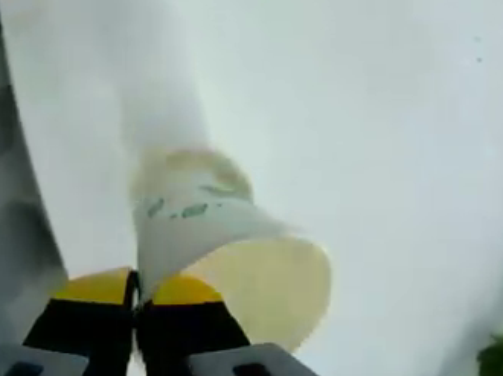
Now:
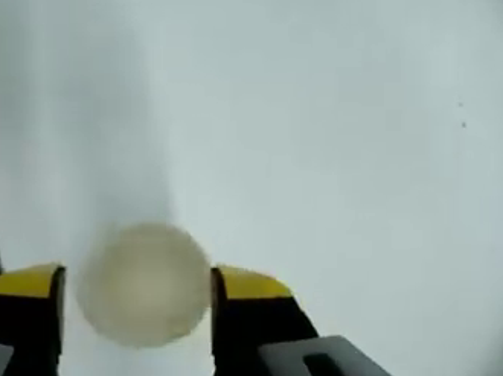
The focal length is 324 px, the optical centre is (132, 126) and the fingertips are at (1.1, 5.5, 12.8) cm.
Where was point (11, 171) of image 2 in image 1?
[41, 100]
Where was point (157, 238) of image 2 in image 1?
[197, 163]
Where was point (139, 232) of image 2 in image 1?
[178, 158]
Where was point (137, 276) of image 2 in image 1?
[183, 201]
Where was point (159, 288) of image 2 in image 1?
[204, 211]
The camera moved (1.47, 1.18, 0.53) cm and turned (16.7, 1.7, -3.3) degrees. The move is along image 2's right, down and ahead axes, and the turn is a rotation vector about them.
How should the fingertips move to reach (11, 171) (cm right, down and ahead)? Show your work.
Match in image 1: (41, 100)
Lens distortion: too large to triangulate
Depth ≈ 28.6 cm
Right of the camera ≈ -11.3 cm
Down from the camera ≈ 4.2 cm
From the fingertips = (right, down, depth) - fingertips = (-11.3, 4.2, 28.6) - (1.1, 5.5, 12.8) = (-12.4, -1.3, 15.8) cm
If I closed now, would that point be between the fingertips? no
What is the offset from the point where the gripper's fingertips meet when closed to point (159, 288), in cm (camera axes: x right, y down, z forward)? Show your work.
Match in image 1: (204, 211)
Lens distortion: too large to triangulate
Depth ≈ 15.6 cm
Right of the camera ≈ 1.4 cm
Down from the camera ≈ 8.6 cm
From the fingertips = (right, down, depth) - fingertips = (1.4, 8.6, 15.6) - (1.1, 5.5, 12.8) = (0.3, 3.1, 2.8) cm
If I closed now, would that point be between the fingertips? no
